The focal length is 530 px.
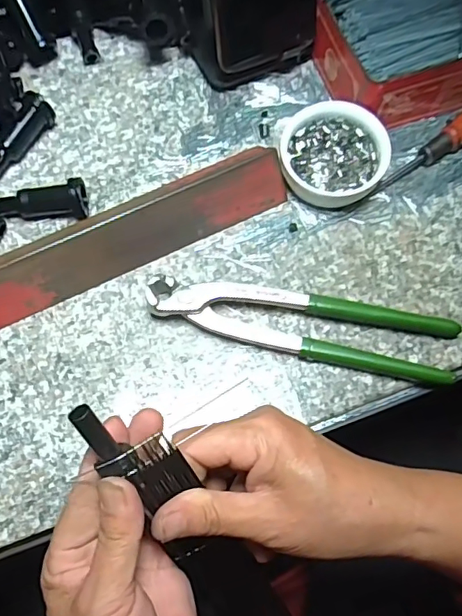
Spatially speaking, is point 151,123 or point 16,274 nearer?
point 16,274

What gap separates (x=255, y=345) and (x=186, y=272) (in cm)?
7.0

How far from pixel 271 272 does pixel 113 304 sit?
10.9 centimetres

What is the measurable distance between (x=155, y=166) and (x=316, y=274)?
0.465ft

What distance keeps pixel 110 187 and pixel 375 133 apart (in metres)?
0.188

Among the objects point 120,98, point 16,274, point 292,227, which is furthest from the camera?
point 120,98

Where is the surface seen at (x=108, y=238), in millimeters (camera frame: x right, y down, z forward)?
(-81, -43, 357)

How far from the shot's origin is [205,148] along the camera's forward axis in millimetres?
414

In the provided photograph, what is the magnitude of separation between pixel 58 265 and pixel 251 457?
0.190 meters

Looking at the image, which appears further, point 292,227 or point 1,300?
point 292,227

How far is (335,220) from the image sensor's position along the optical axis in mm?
393

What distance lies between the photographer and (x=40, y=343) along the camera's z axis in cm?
34.3

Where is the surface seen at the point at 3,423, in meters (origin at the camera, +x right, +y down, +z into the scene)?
(-0.143, 0.073, 0.320)

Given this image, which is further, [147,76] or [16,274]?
[147,76]

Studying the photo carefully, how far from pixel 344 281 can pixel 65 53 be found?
281 millimetres

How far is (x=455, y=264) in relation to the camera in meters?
0.385

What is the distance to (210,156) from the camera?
41.2 cm

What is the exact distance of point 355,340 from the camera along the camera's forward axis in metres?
0.356

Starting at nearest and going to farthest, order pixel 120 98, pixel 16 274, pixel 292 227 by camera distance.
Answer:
1. pixel 16 274
2. pixel 292 227
3. pixel 120 98

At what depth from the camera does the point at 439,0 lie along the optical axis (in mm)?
432

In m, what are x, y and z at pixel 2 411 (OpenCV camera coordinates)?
(-0.145, 0.066, 0.323)

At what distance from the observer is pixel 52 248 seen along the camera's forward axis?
0.344m

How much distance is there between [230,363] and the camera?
1.130ft
